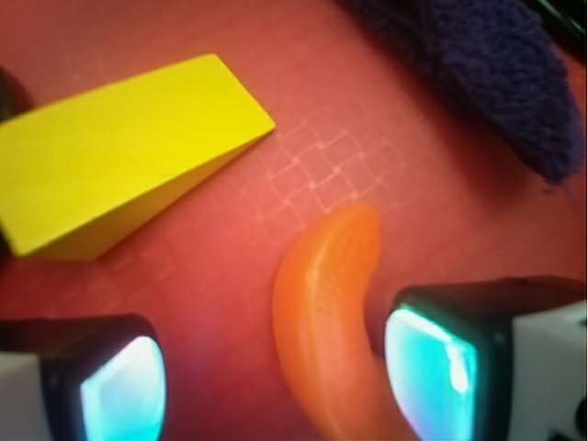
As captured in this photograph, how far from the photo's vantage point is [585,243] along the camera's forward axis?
82 millimetres

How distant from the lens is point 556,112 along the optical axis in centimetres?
6.4

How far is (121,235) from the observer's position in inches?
2.86

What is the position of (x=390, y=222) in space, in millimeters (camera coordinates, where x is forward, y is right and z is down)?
(80, 29, -1)

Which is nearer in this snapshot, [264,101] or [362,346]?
[362,346]

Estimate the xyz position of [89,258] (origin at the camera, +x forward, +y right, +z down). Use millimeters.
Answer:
(71, -46, 8)

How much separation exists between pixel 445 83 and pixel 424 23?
0.016 m

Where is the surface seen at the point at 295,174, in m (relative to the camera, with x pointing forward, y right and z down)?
(0.081, 0.004, -0.014)

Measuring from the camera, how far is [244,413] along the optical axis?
7.0cm

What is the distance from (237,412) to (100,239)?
51mm

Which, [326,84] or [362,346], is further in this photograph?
[326,84]

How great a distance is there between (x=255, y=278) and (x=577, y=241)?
96 millimetres

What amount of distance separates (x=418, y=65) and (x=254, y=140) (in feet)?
0.164

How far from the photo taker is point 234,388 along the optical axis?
2.80 inches

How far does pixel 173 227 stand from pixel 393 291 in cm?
5.9

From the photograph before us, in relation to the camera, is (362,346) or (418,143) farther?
(418,143)

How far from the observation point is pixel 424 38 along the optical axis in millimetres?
74

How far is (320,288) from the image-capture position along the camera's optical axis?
65 mm

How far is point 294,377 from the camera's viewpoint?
64 mm

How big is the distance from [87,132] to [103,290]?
38 mm

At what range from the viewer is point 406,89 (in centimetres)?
8.8
